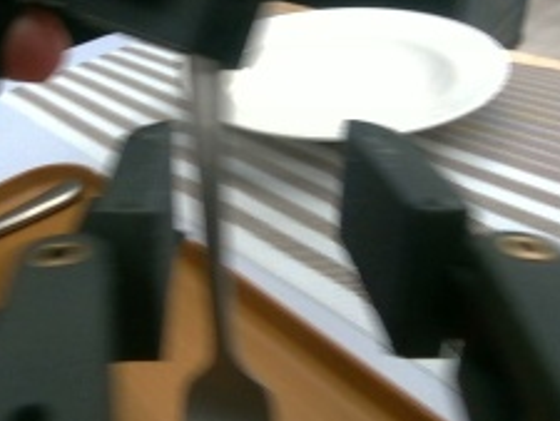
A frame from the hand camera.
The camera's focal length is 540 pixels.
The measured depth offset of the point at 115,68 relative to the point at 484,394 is 39.0 centimeters.
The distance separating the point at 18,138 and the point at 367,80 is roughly 25.9 centimeters.
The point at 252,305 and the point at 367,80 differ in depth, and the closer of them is the point at 252,305.
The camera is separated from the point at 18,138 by 37.4 centimeters.
